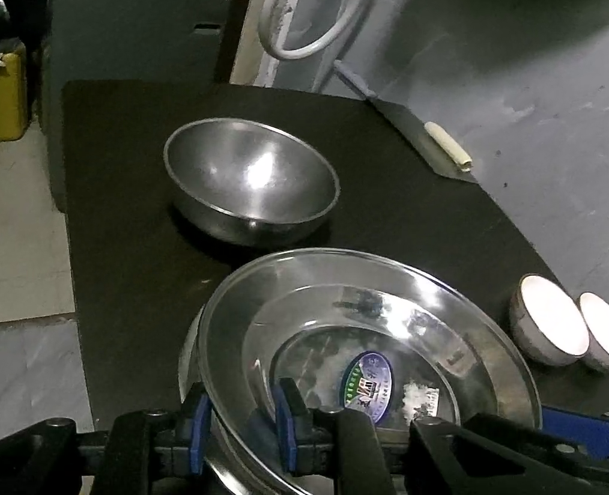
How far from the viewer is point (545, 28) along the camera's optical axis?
43.0 centimetres

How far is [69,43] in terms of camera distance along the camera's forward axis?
88.7cm

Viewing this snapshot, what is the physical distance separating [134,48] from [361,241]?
2.983ft

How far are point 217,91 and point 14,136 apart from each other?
1.321 m

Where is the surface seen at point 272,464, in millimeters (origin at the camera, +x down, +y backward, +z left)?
(70, -134, 9)

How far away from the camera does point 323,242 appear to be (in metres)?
0.355

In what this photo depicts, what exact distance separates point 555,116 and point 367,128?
23.6 cm

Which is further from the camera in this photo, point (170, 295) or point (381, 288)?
point (170, 295)

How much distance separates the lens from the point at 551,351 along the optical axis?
31.9 centimetres

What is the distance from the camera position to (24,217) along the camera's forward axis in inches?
46.35

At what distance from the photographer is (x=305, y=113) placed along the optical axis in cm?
51.6

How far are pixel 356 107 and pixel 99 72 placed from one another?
74.3 centimetres

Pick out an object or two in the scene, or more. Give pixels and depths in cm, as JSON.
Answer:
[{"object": "pale handle", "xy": [448, 146], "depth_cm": 56.8}, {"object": "grey wall", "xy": [569, 81], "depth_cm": 42.0}, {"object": "black table", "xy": [131, 255], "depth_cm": 27.9}, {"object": "steel bowl", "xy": [251, 183], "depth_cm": 34.9}, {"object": "steel plate", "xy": [365, 345], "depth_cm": 20.9}]

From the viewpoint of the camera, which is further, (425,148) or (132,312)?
(425,148)

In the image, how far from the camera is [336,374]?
193 millimetres

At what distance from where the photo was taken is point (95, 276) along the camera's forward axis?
0.257 metres

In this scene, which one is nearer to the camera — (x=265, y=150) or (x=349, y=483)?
(x=349, y=483)

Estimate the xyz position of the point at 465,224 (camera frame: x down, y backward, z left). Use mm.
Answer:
(-26, -460, -173)
